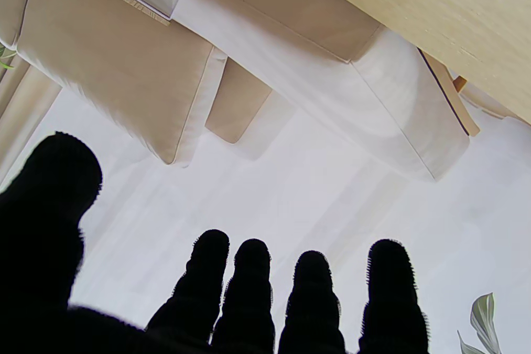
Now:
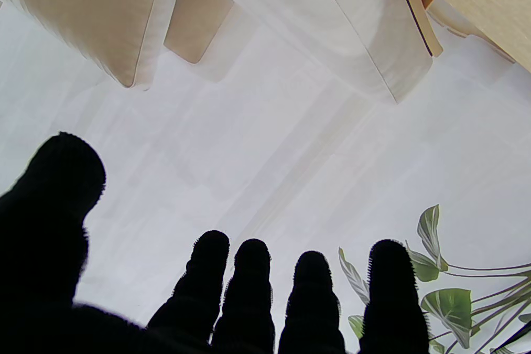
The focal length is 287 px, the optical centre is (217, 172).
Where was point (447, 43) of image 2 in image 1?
[484, 124]
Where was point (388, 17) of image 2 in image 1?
[421, 101]
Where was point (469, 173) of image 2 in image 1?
[524, 257]
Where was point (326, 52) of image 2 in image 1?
[361, 133]
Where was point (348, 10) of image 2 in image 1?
[381, 95]
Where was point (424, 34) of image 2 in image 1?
[459, 116]
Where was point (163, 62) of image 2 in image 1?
[203, 142]
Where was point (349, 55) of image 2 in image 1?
[385, 136]
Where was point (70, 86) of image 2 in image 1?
[114, 160]
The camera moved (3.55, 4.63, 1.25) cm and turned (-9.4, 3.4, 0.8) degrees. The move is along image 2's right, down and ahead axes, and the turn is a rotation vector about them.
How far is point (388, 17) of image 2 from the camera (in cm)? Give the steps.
In image 1: (421, 101)
Lens distortion: small
With the camera's turn undone = (421, 101) rotated by (9.4, -3.4, -0.8) degrees = (405, 50)
Shift in y = 50 - 17 = 33 px
Pixels from centre = 50 - 172 = -122 px
Depth = (focal length · move down - pixels from centre · move ahead) / shift = (287 · 4.63 - (-122) · 1.25) / 33 = (1328.81 - (-152.5)) / 33 = 1481.31 / 33 = 44.9 cm
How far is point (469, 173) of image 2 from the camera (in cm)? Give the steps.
In image 1: (524, 257)
Lens distortion: too large to triangulate
Estimated depth ≈ 43.8 cm
